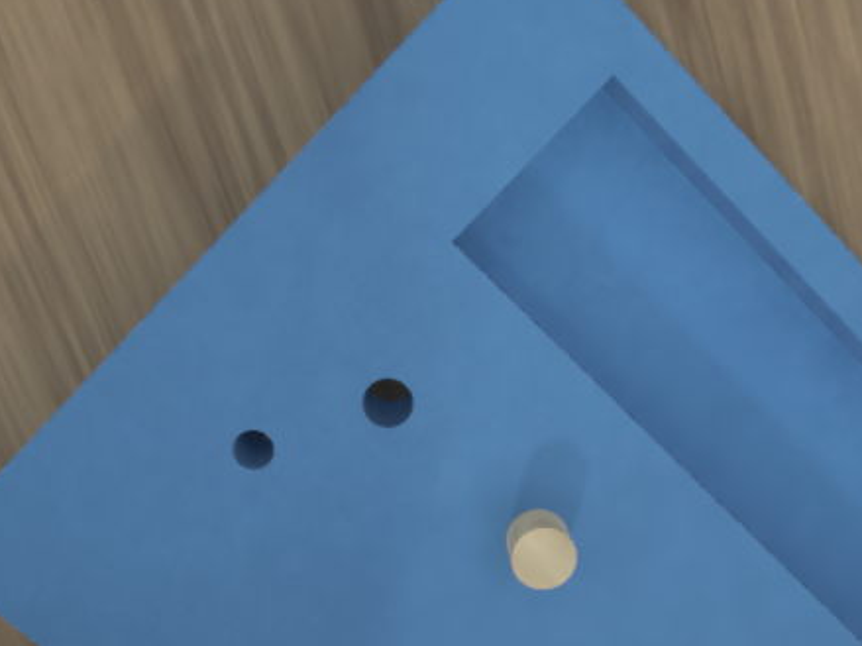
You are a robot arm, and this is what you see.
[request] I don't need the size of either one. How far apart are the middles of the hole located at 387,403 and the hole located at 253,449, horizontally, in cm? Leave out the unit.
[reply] 2.6
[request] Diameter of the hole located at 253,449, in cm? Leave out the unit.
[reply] 0.8
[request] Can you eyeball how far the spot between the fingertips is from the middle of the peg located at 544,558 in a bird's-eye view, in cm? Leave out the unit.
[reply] 1.5
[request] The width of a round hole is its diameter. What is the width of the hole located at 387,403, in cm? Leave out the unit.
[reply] 0.9
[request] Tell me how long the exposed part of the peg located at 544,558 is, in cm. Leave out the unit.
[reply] 1.0
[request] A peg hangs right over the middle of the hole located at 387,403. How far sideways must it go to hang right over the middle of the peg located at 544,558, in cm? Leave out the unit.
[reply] 3.9
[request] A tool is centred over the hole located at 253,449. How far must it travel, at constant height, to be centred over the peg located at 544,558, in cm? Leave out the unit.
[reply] 5.5
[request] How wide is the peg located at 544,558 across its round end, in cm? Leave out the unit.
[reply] 1.2
